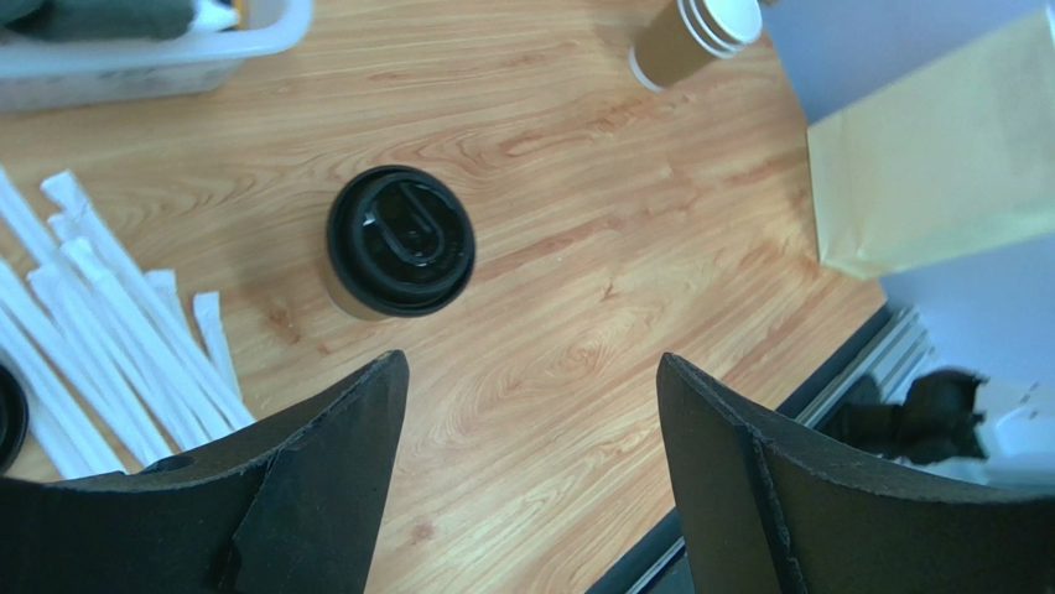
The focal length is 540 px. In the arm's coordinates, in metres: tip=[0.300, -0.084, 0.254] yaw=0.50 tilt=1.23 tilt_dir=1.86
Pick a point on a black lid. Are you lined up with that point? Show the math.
Black lid: pixel (400, 240)
Spot straight below the gripper: (344, 422)
Gap right in the image ≈ -0.001 m
Gap up in the image ≈ 0.093 m
Image right, in the arm's axes = (cos(yaw), sin(yaw)) = (cos(0.50), sin(0.50)) = (0.878, 0.479)
Image up, in the arm's axes = (-sin(yaw), cos(yaw)) = (-0.479, 0.878)
Move = gap right · image right + gap up · image up = -0.001 · (0.878, 0.479) + 0.093 · (-0.479, 0.878) = (-0.045, 0.081) m
Goal = tip + move = (0.300, -0.084) + (-0.045, 0.081) = (0.255, -0.003) m
Distance to move = √((-0.045)² + 0.081²) = 0.093 m
Lined up (within 0.02 m)? 0.093 ≥ 0.02, so no
